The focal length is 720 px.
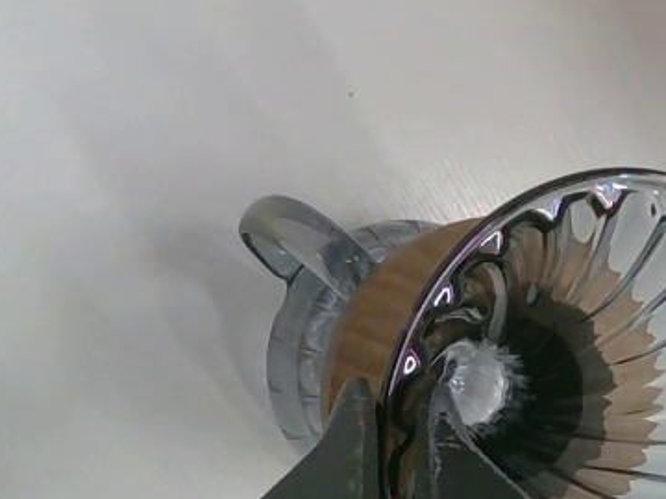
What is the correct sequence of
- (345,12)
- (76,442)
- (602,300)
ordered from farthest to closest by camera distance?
(345,12)
(76,442)
(602,300)

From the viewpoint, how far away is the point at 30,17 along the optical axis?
27.5 cm

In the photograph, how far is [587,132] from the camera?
321 mm

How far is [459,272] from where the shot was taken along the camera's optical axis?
0.146 meters

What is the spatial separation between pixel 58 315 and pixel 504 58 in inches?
8.17

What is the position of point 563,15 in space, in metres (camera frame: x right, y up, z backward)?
(0.103, 0.104, -0.322)

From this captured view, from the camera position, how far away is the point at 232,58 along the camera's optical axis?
0.949ft

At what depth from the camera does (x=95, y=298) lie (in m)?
0.272

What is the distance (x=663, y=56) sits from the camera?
1.091ft

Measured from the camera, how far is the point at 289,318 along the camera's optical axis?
280 millimetres

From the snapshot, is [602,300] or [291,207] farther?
[291,207]

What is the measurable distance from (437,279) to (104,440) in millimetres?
181

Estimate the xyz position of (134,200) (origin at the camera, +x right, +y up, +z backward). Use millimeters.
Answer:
(-72, 17, -277)

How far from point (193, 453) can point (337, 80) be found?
15.7 cm

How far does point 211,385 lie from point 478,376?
0.121m

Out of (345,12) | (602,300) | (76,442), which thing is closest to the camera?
(602,300)

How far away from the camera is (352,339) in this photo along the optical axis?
7.35 inches

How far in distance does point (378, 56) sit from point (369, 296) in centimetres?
14.3

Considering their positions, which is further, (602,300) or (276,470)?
(276,470)

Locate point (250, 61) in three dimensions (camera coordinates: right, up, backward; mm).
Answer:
(-31, 72, -291)

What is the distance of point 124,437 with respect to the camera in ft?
0.886
